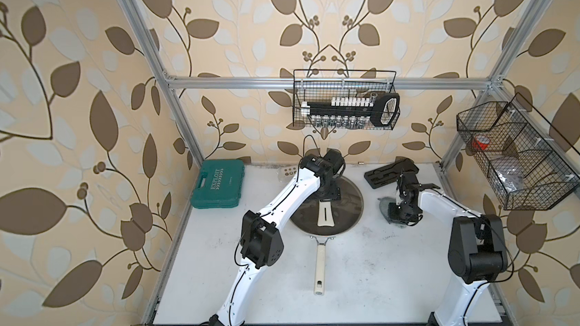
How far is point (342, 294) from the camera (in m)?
0.85
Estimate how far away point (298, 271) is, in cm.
89.9
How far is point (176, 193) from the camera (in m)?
1.03
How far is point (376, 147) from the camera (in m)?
1.19
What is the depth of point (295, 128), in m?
1.12
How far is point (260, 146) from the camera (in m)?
1.19
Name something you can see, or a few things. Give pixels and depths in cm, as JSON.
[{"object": "glass pot lid cream handle", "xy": [321, 218], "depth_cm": 87.0}, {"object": "black white socket set holder", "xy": [341, 112], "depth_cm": 87.2}, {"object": "green plastic tool case", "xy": [221, 182], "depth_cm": 109.2}, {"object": "cream frying pan dark interior", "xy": [321, 236], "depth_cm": 91.0}]
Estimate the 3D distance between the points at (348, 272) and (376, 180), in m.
0.44
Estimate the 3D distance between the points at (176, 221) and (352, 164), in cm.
82.7
